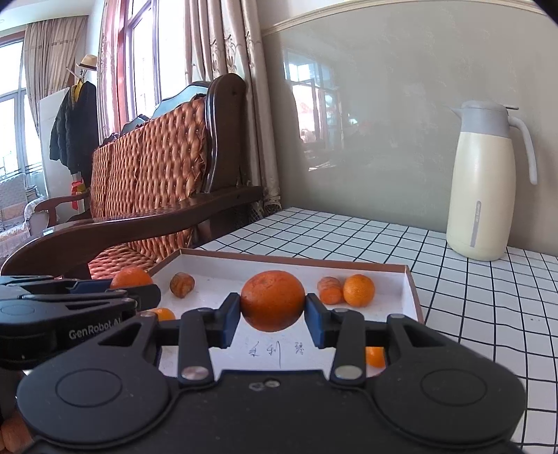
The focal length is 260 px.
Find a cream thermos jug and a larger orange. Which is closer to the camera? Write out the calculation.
Cream thermos jug: at (483, 185), depth ≈ 31.8 cm
Larger orange: at (272, 297), depth ≈ 13.5 cm
Depths: 13.5 < 31.8
Closer: larger orange
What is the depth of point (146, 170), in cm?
88.5
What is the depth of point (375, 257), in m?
0.42
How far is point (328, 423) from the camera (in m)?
0.04
